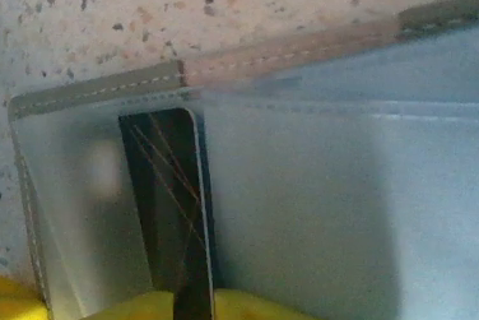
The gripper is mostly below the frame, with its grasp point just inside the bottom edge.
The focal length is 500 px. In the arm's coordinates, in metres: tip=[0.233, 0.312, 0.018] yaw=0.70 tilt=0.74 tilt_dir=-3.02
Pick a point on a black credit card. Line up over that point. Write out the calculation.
Black credit card: at (171, 189)
Going straight down, the gripper lands at: (200, 310)
Gap right in the image ~ -0.008 m
Gap up in the image ~ 0.021 m
Image right, in the arm's axes = (cos(yaw), sin(yaw)) = (cos(0.70), sin(0.70)) = (0.765, 0.644)
Image up, in the arm's axes = (-sin(yaw), cos(yaw)) = (-0.644, 0.765)
Move = gap right * image right + gap up * image up = -0.008 * (0.765, 0.644) + 0.021 * (-0.644, 0.765) = (-0.020, 0.011) m
Goal = tip + move = (0.233, 0.312) + (-0.020, 0.011) = (0.213, 0.323) m
Distance to move = sqrt((-0.020)**2 + 0.011**2) = 0.023 m
Already lined up (within 0.02 m)? 0.023 >= 0.02, so no
